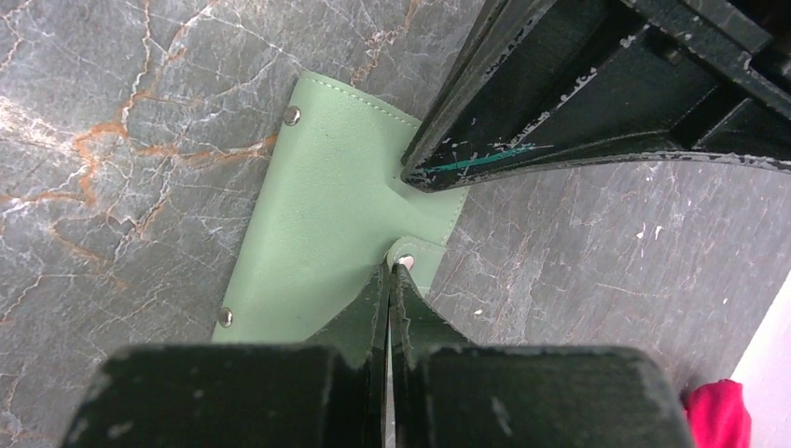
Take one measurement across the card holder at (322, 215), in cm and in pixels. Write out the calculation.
Real size ≈ 7.6 cm
Edges: (255, 204), (438, 264)
Size in pixels = √((438 − 255)² + (264 − 204)²) = 193 px
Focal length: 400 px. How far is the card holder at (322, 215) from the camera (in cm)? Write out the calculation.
Distance from the camera = focal length × real size / size in pixels = 400 × 7.6 / 193 = 15.8 cm
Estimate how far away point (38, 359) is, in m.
0.122
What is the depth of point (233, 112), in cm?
13.3
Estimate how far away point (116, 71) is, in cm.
11.5
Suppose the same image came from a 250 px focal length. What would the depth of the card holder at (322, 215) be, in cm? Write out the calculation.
Distance from the camera = focal length × real size / size in pixels = 250 × 7.6 / 193 = 9.8 cm
